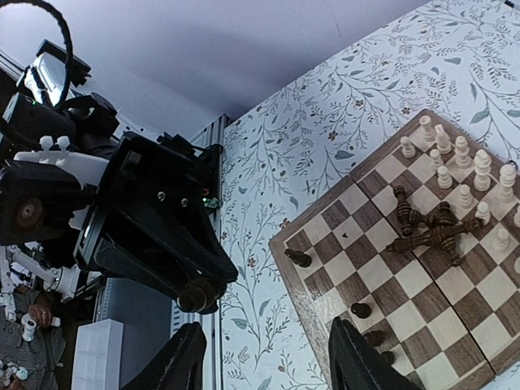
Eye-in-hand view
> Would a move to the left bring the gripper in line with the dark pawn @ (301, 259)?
no
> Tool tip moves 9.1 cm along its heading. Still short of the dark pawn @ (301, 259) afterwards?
yes
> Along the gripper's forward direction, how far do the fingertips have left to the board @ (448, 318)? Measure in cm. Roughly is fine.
6 cm.
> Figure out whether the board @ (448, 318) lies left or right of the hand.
The board @ (448, 318)? right.
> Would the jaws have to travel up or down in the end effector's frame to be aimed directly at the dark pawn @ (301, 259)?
It's down.
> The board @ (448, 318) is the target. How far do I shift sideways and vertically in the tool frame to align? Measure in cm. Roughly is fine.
The gripper should go 17 cm right and 10 cm down.
